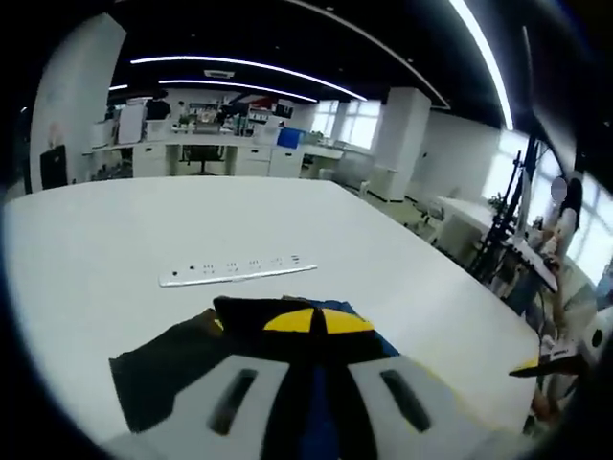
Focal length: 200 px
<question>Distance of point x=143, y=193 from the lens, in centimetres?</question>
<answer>48.2cm</answer>
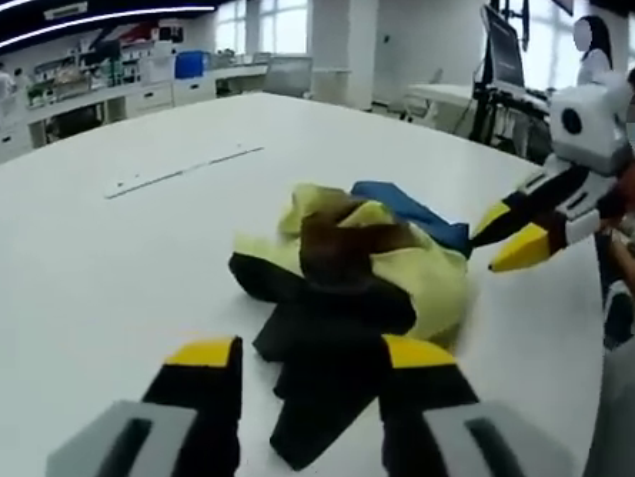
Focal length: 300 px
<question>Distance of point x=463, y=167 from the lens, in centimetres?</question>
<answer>50.5cm</answer>
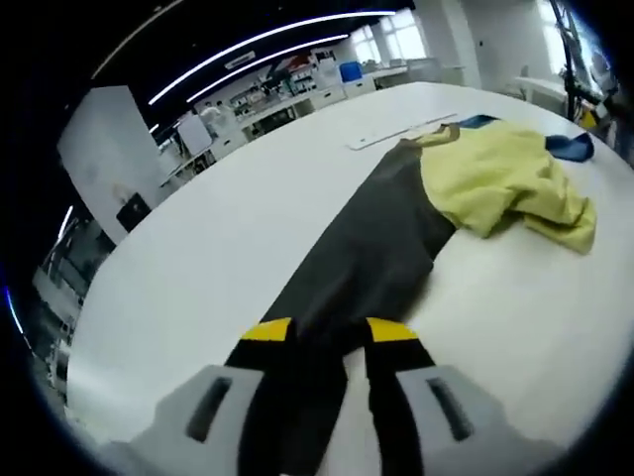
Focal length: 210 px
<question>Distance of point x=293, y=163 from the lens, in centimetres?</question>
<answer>43.2cm</answer>
